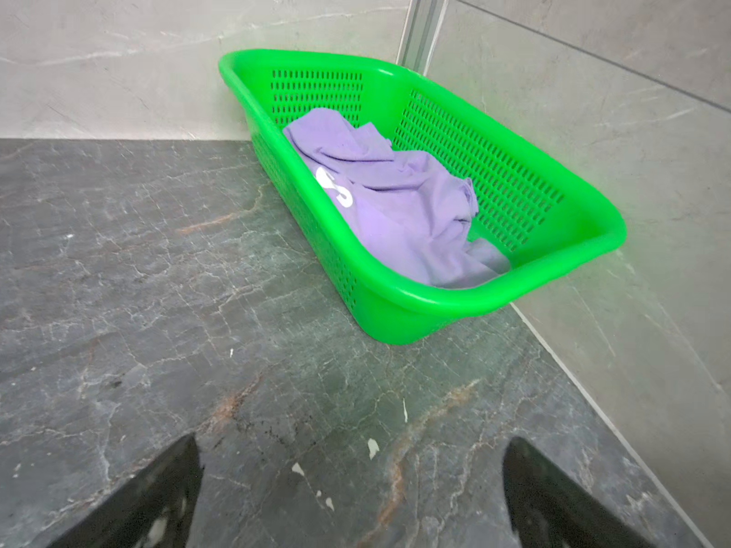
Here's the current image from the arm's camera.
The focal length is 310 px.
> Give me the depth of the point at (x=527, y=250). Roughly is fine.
12 inches
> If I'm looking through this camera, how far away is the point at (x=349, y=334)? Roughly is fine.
10 inches
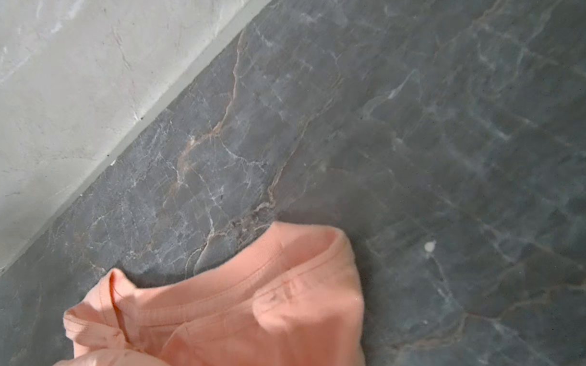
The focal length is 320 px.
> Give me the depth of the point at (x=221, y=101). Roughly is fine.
8 inches
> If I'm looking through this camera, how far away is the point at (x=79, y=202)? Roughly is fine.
12 inches
